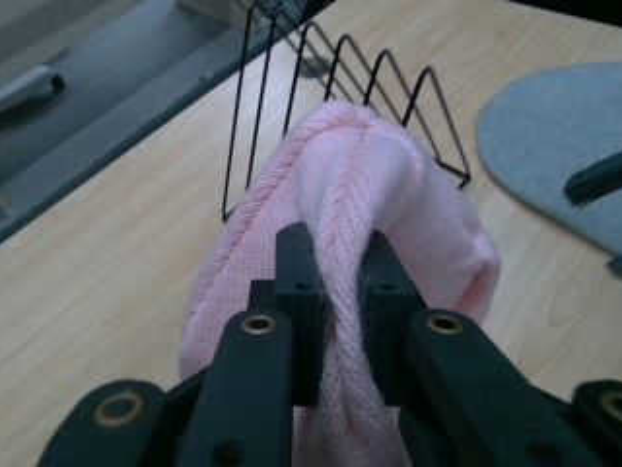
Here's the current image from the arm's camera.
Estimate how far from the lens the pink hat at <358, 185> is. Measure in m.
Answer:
That's 0.098 m.
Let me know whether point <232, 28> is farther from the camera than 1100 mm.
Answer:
yes
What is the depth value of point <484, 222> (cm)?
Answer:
That's 38.8 cm.
